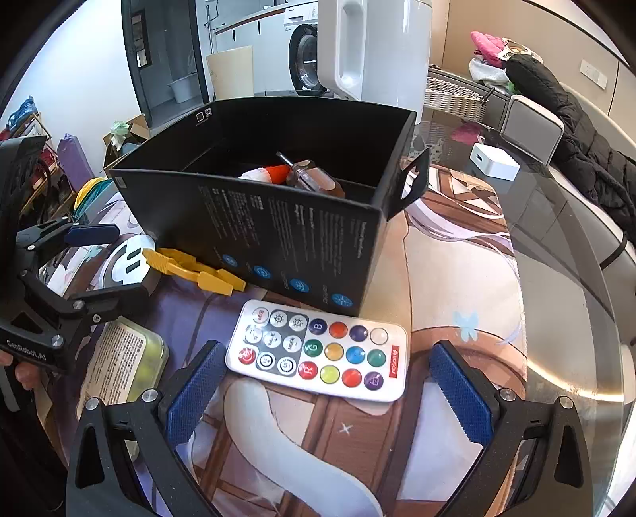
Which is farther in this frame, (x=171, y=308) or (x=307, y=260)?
(x=171, y=308)

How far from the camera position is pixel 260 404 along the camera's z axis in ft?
0.327

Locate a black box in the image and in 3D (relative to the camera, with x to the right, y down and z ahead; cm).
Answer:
(278, 255), at (-2.1, -0.9, 10.1)

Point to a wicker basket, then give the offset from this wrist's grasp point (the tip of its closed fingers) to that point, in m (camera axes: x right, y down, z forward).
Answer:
[453, 96], offset (0.414, -0.639, 0.443)

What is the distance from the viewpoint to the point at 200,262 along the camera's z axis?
141 millimetres

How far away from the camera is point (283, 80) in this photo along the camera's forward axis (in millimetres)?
1265

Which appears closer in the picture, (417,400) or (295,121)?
(417,400)

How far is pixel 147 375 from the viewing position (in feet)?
0.296

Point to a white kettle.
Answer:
[374, 44]

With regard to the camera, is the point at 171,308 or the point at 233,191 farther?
the point at 171,308

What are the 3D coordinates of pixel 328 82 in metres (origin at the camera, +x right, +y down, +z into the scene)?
(-0.002, -0.232, 0.226)

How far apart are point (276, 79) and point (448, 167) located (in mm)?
1747

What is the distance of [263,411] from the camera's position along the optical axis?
98mm

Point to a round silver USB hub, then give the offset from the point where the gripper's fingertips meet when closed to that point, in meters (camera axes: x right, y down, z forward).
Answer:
(125, 267), offset (-0.139, -0.042, -0.007)

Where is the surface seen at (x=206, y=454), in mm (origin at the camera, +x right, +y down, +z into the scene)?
(-59, 85, 82)

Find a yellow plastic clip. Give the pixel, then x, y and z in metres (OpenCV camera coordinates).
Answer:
(195,276), at (-0.072, 0.000, 0.116)

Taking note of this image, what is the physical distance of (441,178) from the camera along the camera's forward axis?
8.12 inches

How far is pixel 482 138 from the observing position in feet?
1.007

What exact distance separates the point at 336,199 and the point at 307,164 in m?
0.111

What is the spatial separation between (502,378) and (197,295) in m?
0.185

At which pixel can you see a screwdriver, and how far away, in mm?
(314, 181), 150 mm

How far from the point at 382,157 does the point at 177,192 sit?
138 mm

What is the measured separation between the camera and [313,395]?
10.3cm
